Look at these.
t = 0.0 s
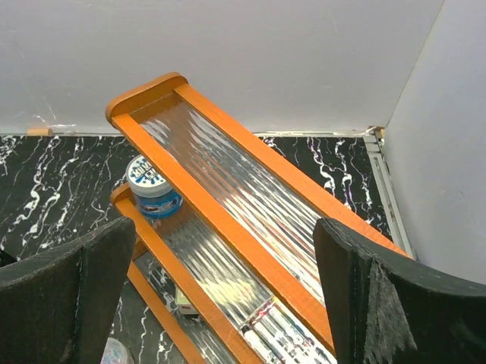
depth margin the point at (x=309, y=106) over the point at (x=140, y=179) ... 338mm
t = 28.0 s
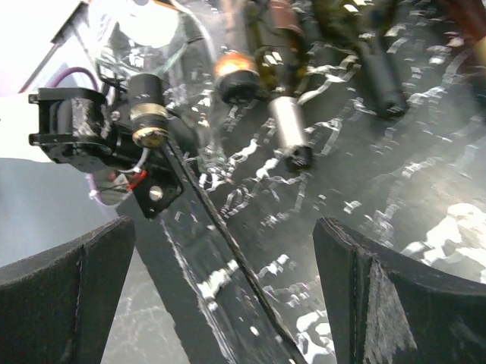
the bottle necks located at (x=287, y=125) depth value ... 305mm
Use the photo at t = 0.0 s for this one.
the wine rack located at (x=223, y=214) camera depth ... 293mm
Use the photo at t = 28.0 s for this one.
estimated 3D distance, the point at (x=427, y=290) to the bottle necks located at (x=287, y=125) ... 252mm
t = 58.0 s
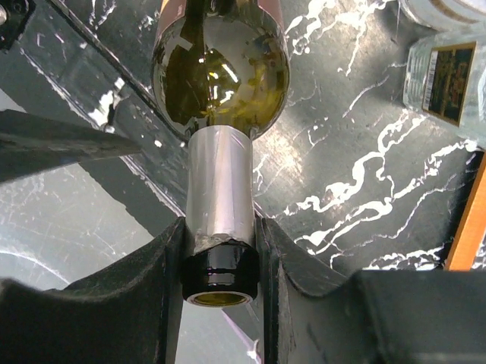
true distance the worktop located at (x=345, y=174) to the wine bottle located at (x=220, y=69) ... 232mm
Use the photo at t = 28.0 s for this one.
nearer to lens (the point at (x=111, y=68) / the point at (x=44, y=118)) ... the point at (x=111, y=68)
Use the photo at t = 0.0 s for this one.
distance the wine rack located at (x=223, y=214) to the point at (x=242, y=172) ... 60mm
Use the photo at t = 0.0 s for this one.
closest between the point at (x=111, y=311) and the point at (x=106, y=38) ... the point at (x=111, y=311)
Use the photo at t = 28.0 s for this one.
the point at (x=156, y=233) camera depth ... 441mm
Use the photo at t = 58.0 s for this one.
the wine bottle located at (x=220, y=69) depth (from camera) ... 143mm
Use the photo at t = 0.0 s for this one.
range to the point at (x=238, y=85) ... 707mm
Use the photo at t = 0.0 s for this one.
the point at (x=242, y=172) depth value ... 336mm
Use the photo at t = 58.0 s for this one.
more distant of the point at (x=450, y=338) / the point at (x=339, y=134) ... the point at (x=339, y=134)
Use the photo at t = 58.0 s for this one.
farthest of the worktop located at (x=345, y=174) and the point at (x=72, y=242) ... the point at (x=72, y=242)
